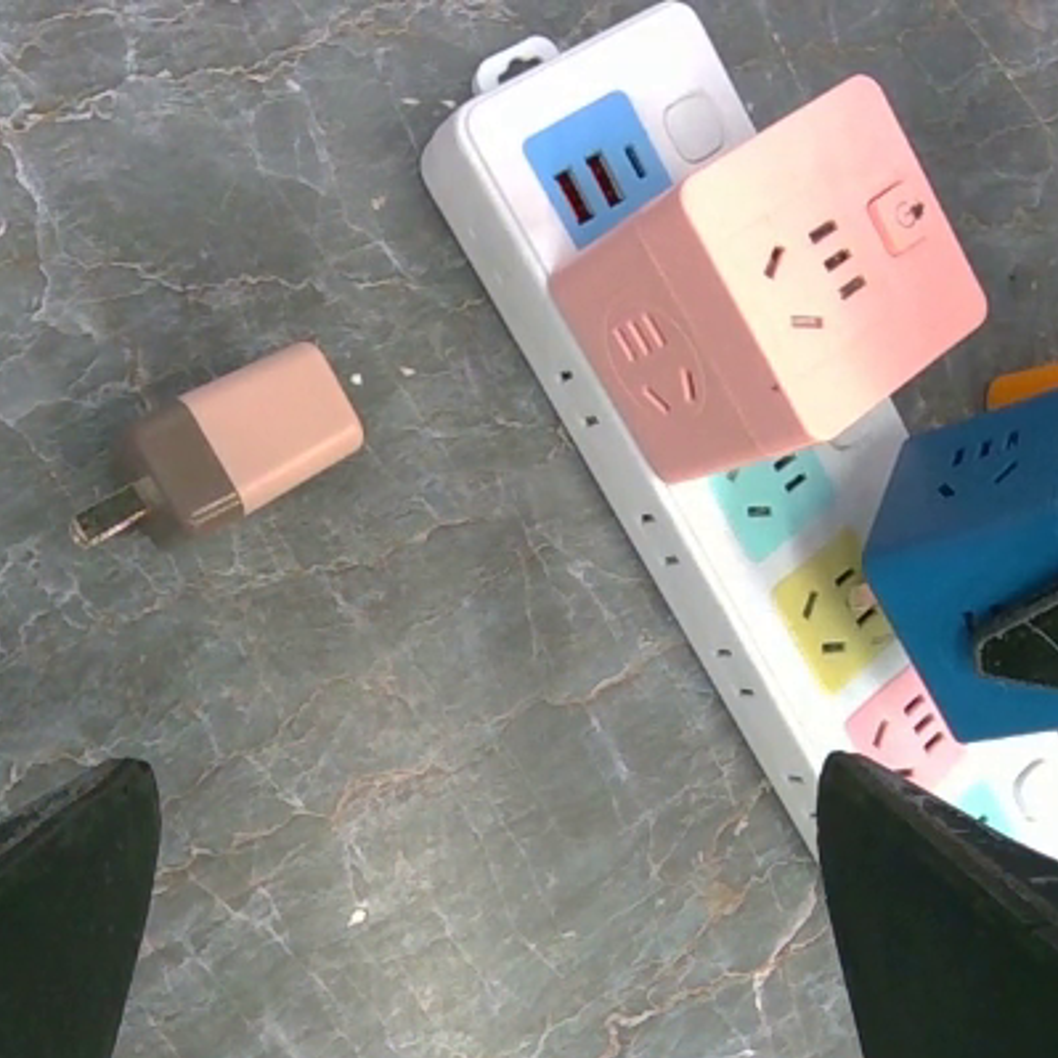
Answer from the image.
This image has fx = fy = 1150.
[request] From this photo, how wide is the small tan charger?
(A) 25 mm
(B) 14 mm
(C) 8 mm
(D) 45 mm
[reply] A
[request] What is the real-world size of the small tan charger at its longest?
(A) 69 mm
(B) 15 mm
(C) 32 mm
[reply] A
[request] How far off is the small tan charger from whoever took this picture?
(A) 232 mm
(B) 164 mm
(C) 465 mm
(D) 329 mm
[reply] A
